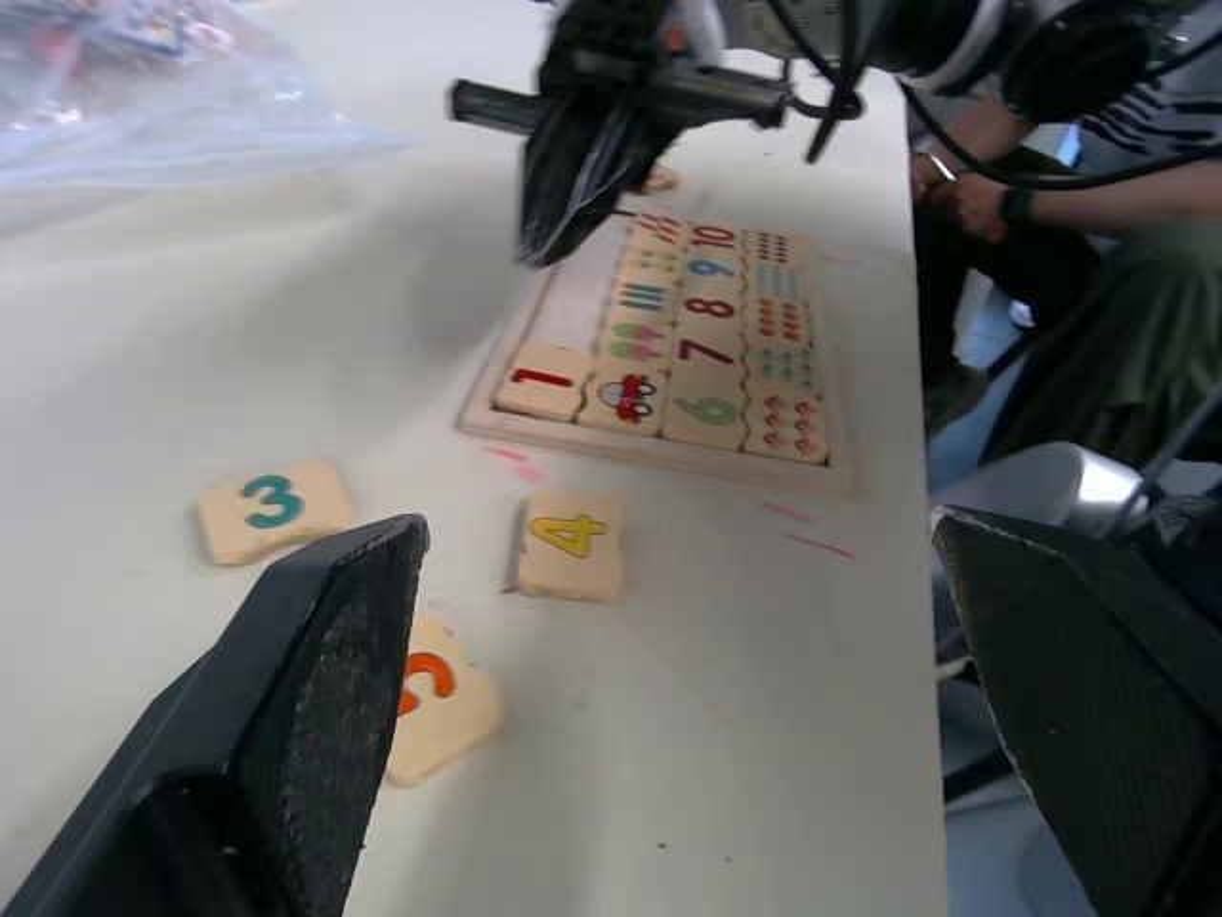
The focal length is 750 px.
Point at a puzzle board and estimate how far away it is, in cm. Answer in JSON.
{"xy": [673, 348], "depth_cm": 29.0}
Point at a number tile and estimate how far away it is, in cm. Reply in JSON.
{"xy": [260, 514], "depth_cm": 20.4}
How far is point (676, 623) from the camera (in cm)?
19.7
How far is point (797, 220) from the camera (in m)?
0.41
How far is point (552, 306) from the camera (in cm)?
31.0
